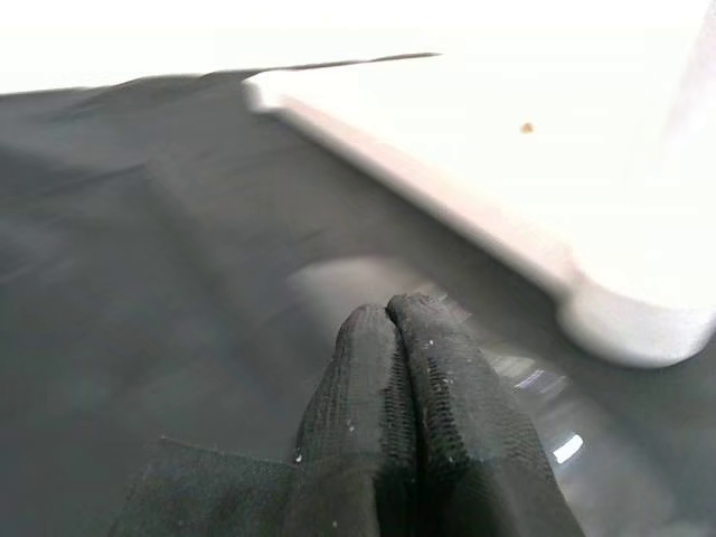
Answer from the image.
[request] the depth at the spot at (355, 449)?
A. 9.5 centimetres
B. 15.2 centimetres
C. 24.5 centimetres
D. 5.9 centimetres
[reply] D
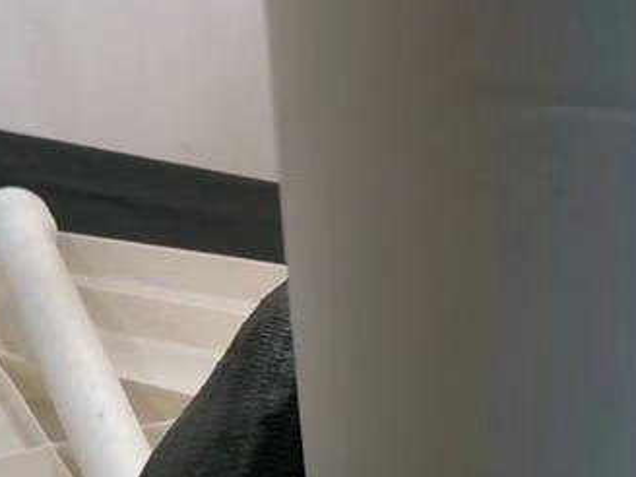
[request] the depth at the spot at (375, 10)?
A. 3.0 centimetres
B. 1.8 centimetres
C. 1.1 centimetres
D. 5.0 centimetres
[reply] D
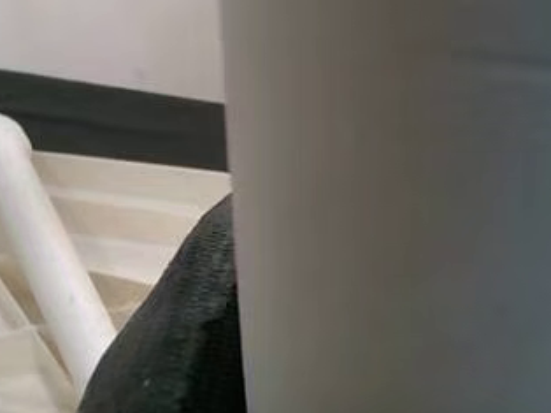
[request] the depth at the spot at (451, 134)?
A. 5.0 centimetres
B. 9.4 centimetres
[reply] A
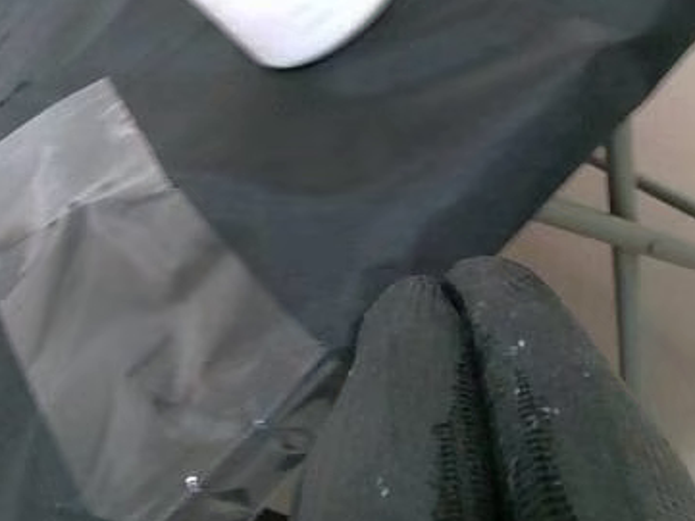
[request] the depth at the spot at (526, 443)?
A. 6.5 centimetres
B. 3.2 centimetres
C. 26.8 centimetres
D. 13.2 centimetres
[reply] A
